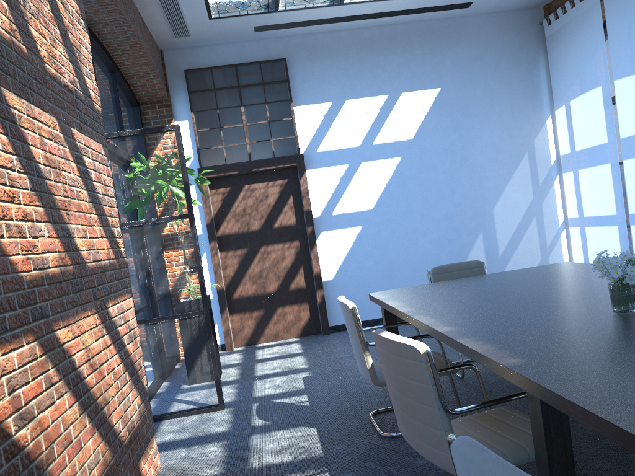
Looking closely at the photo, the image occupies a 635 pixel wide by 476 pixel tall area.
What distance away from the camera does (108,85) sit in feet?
19.4

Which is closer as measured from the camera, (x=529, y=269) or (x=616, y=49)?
(x=529, y=269)

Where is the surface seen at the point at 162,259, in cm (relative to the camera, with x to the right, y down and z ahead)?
(-131, 0, 466)

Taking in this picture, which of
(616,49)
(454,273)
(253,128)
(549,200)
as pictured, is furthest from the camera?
(549,200)

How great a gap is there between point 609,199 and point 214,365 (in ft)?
16.8

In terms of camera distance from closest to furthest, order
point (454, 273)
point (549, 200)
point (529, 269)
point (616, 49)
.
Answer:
1. point (529, 269)
2. point (454, 273)
3. point (616, 49)
4. point (549, 200)

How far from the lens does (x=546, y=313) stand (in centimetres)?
284

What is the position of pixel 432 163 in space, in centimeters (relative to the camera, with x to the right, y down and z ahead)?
(158, -132, 753)

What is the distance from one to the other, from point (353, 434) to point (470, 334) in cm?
148

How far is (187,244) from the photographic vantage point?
4.67 metres

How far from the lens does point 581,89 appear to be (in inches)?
272

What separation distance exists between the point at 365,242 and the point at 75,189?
5023 millimetres

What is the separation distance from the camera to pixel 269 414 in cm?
443

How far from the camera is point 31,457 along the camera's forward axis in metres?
1.92

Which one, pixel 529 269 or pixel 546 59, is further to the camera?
pixel 546 59

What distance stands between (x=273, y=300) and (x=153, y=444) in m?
3.93

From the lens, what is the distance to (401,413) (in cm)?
247

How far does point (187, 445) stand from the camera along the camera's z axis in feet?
13.1

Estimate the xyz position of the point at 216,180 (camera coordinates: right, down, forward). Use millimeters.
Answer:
(-1347, -1054, 7302)

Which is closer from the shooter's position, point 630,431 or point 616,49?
point 630,431

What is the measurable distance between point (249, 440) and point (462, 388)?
171 cm

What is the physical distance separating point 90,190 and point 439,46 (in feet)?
19.2

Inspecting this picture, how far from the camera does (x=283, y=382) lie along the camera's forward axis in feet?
17.5
